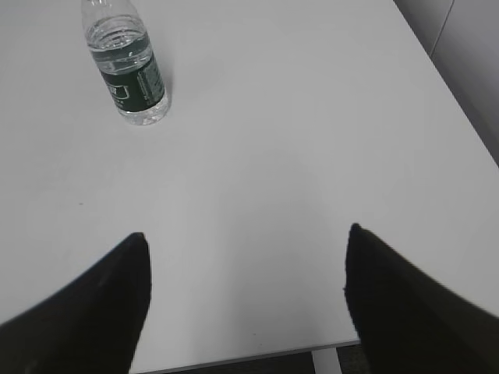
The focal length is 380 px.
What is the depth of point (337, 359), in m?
0.303
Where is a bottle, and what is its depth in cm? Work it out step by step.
Pixel: (127, 66)
Opposite edges: (98, 69), (153, 48)
Span in pixels = sqrt((153 - 98)^2 + (69 - 48)^2) = 59 px
True span ≈ 5.8 cm
Depth = focal length * true span / span in pixels = 380 * 5.8 / 59 = 37.4 cm
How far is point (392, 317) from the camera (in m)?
0.090
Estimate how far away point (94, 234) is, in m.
0.370
